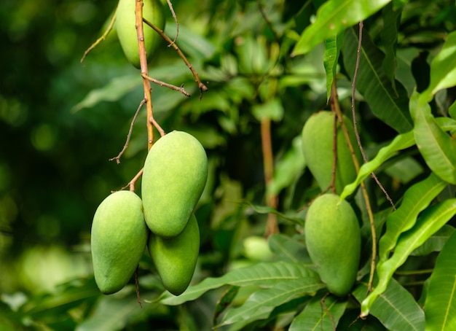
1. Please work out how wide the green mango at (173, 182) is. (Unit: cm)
It's about 5.8 cm across.
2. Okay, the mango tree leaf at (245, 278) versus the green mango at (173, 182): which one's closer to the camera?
That would be the green mango.
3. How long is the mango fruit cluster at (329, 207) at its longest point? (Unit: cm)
20.7 cm.
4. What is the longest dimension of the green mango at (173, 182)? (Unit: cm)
It's 9.9 cm long.
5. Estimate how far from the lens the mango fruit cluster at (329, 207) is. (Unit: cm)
It's 111.3 cm away.
